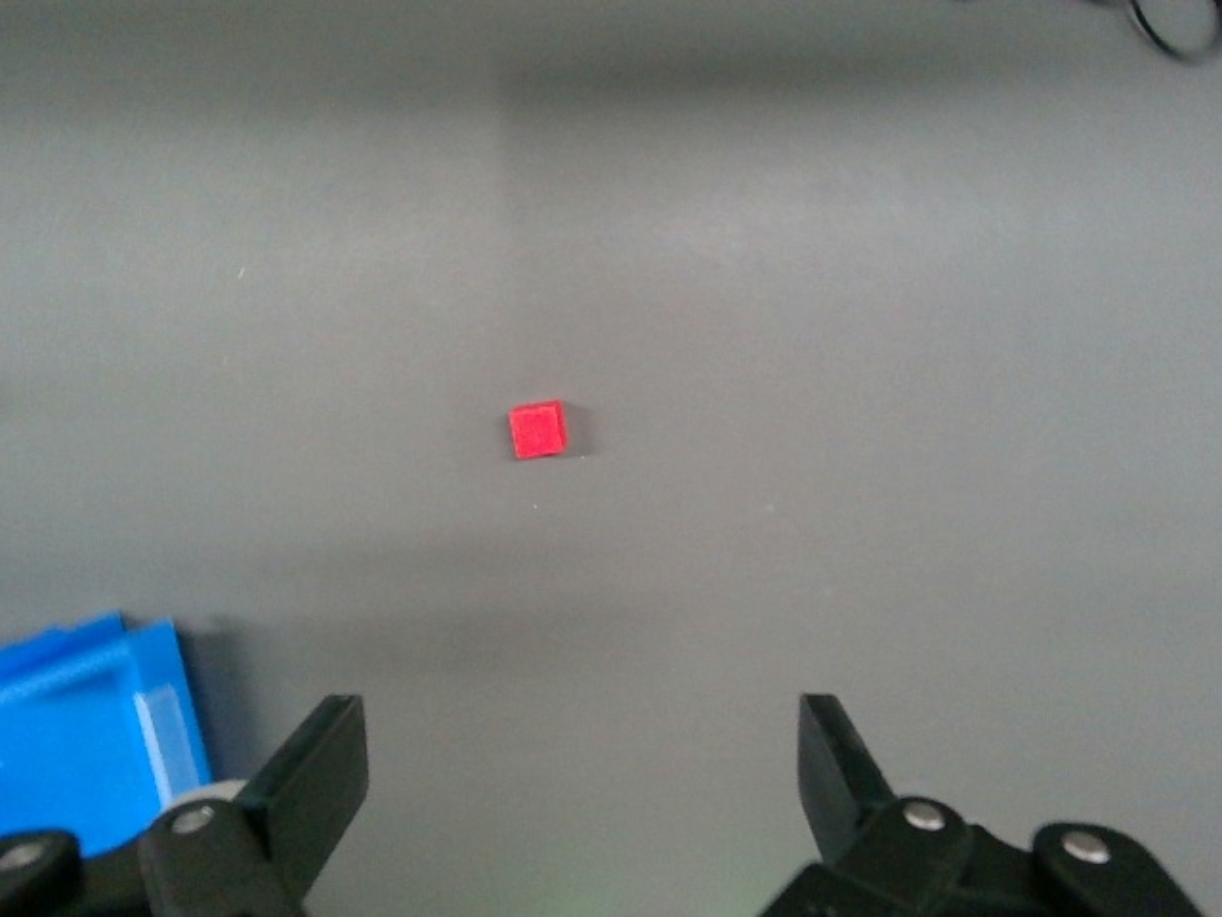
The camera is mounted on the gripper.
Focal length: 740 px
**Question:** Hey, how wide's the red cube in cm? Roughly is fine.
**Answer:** 4

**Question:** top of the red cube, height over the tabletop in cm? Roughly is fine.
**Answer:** 3

